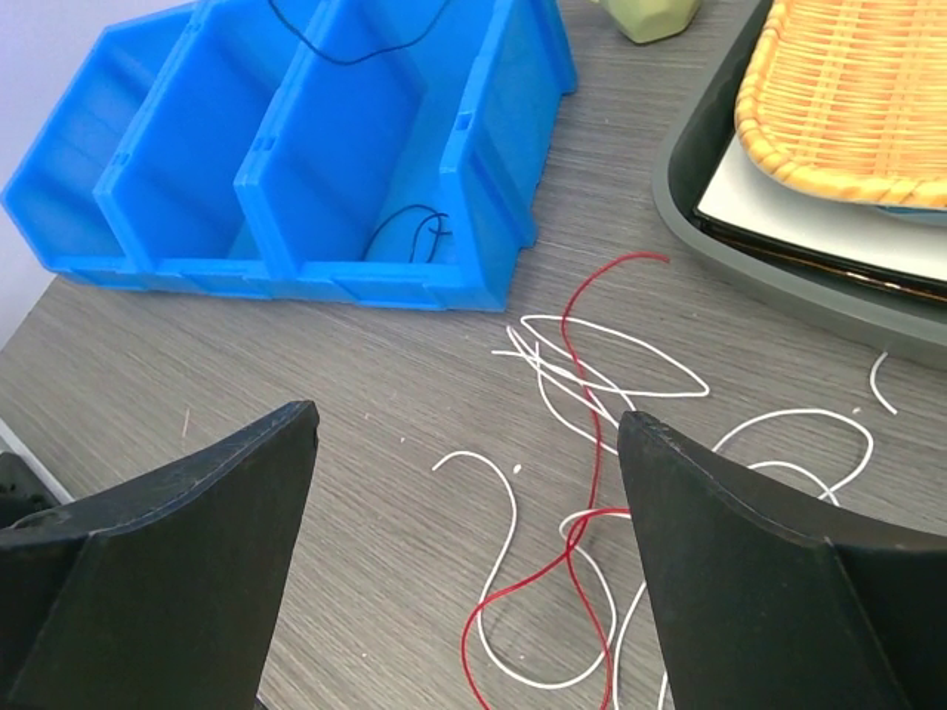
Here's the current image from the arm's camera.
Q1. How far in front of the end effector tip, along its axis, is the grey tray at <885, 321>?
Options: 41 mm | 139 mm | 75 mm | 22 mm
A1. 75 mm

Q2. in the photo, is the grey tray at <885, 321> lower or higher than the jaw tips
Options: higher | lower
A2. higher

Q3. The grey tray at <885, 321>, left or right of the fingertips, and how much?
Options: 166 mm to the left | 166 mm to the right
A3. 166 mm to the right

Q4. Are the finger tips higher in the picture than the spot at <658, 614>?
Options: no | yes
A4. yes

